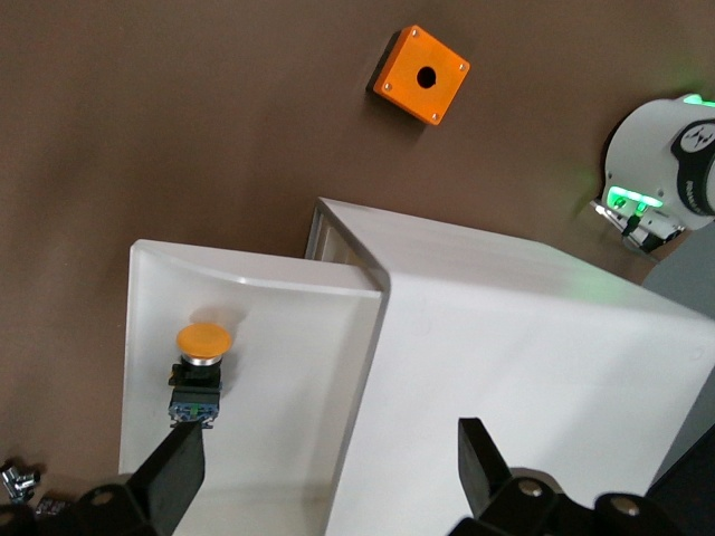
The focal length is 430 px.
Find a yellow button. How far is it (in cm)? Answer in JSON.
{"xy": [202, 341], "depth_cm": 31.8}
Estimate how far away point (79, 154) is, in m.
0.46
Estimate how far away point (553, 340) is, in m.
0.34
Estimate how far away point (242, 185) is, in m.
0.51
